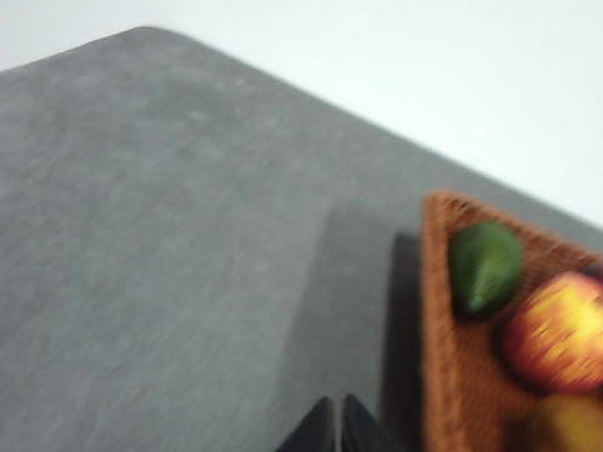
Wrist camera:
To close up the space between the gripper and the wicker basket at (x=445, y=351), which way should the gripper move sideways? right
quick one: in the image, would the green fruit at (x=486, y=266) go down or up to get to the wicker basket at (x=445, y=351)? down
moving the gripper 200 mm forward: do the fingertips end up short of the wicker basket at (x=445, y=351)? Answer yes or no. no
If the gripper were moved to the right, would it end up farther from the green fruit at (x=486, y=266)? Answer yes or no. no
